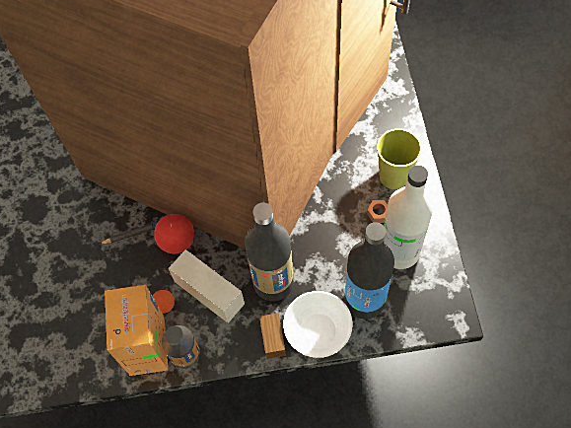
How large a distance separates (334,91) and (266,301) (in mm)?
404

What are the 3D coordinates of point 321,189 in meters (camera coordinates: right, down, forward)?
(0.071, -0.048, 1.516)

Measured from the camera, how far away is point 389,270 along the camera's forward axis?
1.227m

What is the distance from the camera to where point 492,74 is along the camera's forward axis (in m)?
2.377

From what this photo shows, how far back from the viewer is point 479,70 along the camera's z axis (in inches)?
93.90

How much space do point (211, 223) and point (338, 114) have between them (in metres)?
0.313

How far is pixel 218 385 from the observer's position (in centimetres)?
198.5

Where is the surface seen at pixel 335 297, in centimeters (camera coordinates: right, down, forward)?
(9.0, 14.9, 136.7)

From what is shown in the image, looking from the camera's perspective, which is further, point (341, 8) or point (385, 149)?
point (385, 149)

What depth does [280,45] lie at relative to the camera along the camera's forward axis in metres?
0.982

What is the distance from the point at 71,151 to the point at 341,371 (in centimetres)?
93.6

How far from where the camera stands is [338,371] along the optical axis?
1.988 metres

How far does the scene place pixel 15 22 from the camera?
108.9cm

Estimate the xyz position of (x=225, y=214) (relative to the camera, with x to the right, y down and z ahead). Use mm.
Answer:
(-107, 1, 1358)

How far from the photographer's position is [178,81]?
1016 millimetres

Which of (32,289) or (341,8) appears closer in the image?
(341,8)

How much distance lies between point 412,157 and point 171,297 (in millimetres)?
529

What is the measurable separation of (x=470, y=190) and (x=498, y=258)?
0.719ft

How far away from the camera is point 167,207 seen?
1.470 metres

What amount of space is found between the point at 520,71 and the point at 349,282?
1.374 metres
